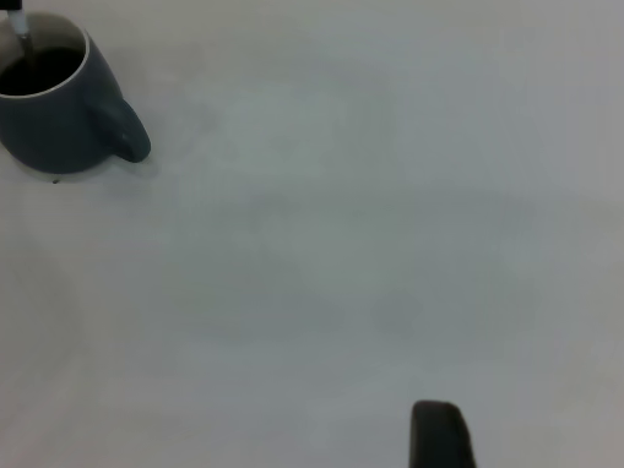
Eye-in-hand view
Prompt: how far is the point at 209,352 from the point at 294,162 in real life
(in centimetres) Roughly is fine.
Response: 17 cm

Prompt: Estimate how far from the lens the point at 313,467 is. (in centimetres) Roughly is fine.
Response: 46 cm

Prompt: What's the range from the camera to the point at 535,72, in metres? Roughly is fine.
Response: 0.62 m

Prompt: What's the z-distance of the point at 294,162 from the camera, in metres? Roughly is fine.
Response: 0.57 m

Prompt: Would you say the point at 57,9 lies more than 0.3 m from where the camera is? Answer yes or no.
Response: yes

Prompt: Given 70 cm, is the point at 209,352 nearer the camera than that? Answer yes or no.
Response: yes

